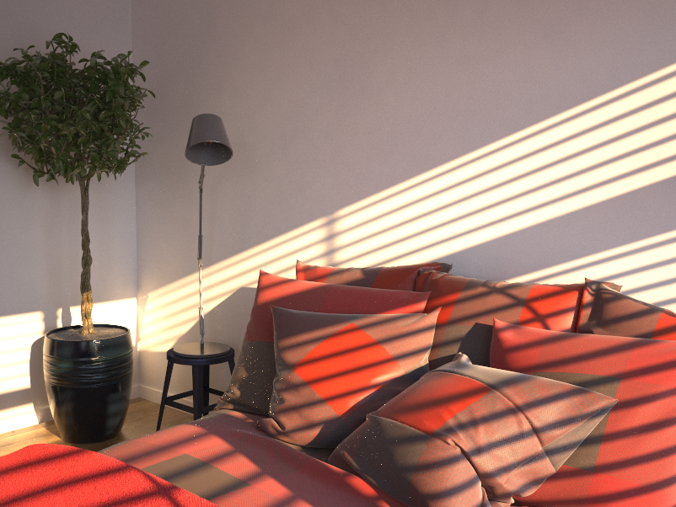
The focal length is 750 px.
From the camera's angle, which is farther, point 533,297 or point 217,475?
point 533,297

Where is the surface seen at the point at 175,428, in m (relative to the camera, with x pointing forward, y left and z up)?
(2.48, 0.54, -0.58)

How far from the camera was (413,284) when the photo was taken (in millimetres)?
2945

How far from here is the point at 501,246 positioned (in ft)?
9.61

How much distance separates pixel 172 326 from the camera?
4.30 metres

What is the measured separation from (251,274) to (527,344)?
6.10 ft

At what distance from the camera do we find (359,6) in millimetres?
3281

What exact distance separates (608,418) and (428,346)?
28.9 inches

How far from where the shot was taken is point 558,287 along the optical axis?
8.43 feet

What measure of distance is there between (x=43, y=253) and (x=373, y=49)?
208 centimetres

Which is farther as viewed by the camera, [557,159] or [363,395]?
[557,159]

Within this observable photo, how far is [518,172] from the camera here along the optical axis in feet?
9.38

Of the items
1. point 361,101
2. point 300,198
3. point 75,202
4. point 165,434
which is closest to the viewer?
point 165,434

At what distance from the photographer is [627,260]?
2.62 m

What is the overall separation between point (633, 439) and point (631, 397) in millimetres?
115

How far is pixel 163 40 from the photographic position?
415cm

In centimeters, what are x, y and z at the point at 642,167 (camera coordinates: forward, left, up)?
(256, -105, 30)

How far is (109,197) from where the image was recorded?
4.29m

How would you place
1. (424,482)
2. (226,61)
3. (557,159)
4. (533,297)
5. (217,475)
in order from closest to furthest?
1. (424,482)
2. (217,475)
3. (533,297)
4. (557,159)
5. (226,61)

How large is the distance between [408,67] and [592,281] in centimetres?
121

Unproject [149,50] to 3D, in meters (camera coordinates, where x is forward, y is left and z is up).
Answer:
(4.23, 1.06, 1.14)

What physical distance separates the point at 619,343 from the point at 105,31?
10.8ft

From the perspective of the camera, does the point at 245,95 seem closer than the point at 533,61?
No
